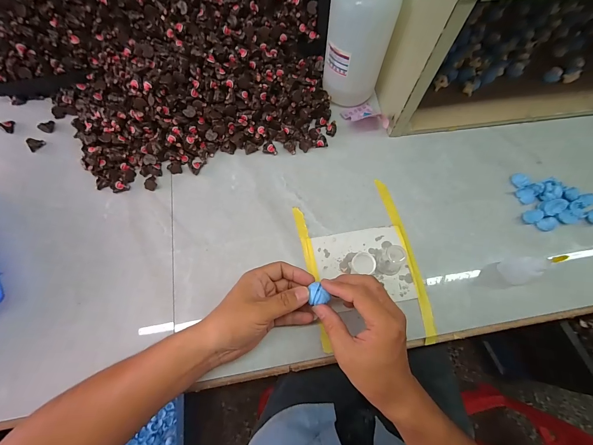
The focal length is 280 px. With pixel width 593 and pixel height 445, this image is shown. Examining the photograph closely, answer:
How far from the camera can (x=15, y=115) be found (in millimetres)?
474

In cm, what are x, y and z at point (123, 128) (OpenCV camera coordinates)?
(-27.2, -14.7, 43.2)

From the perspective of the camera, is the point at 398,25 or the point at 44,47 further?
the point at 44,47

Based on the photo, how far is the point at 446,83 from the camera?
0.472 meters

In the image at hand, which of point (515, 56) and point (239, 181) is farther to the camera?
point (515, 56)

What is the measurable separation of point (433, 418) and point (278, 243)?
26.8 centimetres

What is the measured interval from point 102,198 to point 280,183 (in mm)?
276

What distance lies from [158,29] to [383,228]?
473 millimetres

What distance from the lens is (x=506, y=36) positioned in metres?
0.507

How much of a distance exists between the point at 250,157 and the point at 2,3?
16.69 inches

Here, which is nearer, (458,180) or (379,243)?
(379,243)

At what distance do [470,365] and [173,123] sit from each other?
121.1cm

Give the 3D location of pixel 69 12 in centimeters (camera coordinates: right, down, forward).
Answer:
(-35.3, -32.5, 42.7)

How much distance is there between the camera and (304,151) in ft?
1.495

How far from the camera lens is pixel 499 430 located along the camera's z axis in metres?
0.932

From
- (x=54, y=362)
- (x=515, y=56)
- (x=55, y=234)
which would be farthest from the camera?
(x=515, y=56)

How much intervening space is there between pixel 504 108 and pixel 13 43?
0.798 metres

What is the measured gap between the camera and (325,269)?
0.388 meters

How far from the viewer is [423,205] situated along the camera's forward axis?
0.425 meters

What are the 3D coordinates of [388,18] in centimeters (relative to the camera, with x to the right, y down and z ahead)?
(12.5, -27.7, 37.4)

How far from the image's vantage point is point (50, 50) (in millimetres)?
444

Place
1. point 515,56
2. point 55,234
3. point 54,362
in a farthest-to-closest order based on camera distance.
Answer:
1. point 515,56
2. point 55,234
3. point 54,362

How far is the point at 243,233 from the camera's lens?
0.407 metres
